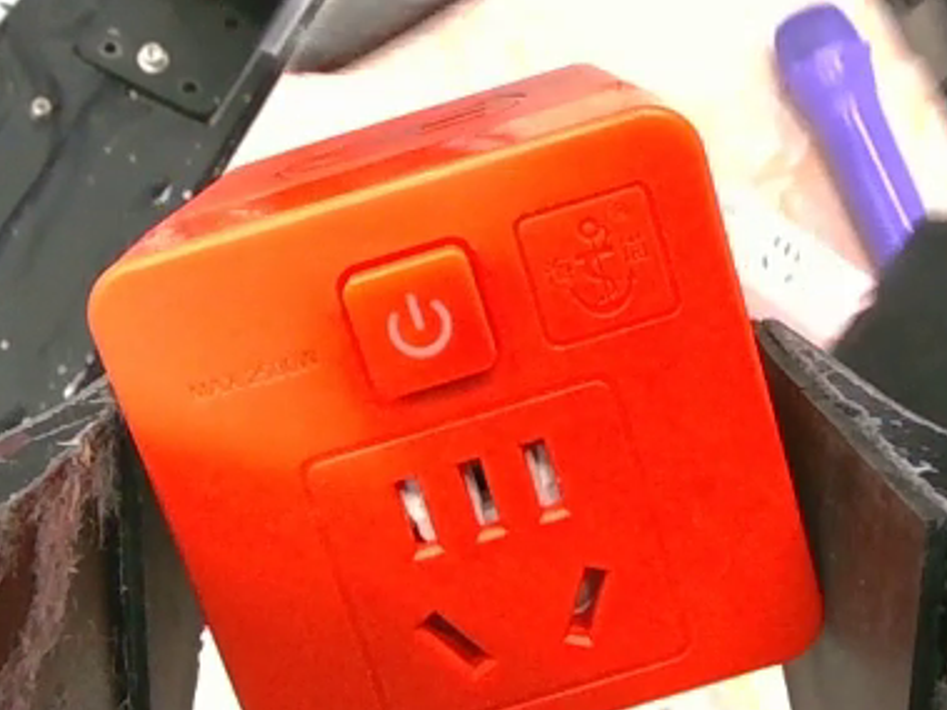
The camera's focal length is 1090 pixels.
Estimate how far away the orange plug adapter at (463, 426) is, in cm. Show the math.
True size ≈ 5.6 cm
Edges: (168, 514), (750, 342)
Size in the image = sqrt((750 - 168)^2 + (514 - 342)^2) = 607 px
Distance from the camera = focal length * true size / size in the image = 1090 * 5.6 / 607 = 10.1 cm
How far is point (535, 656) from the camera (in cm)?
10.3
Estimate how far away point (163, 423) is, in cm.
9.8
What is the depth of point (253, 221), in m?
0.095
